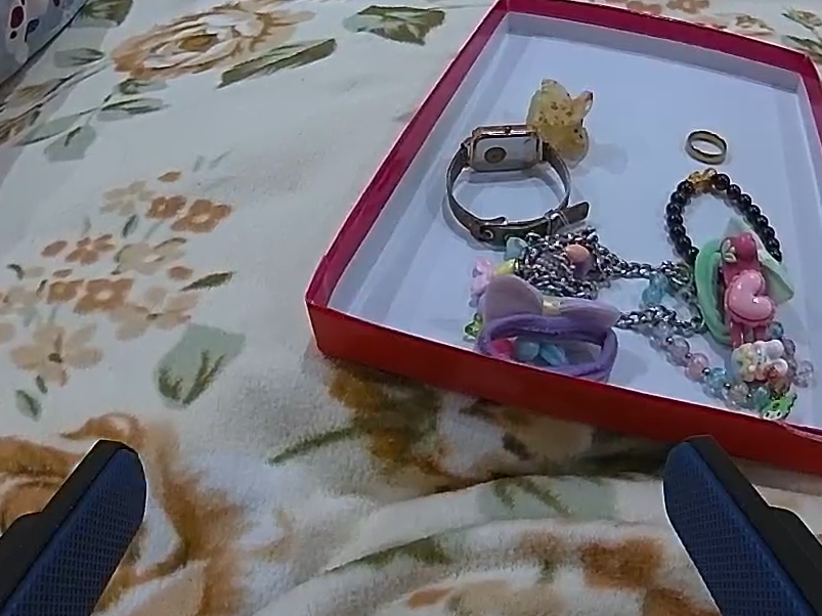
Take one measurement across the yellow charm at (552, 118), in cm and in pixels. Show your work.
True size ≈ 3.4 cm
Edges: (527, 110), (587, 130)
Size in the image = √((587 - 527)² + (130 - 110)²) = 63 px
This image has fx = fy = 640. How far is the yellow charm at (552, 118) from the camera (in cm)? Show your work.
Distance = focal length · true size / size in the image = 640 · 3.4 / 63 = 34.5 cm
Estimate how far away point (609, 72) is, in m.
0.407
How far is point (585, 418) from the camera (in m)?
0.226
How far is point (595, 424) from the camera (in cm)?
22.6
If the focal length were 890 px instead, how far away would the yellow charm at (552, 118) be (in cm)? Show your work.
Distance = focal length · true size / size in the image = 890 · 3.4 / 63 = 48.0 cm
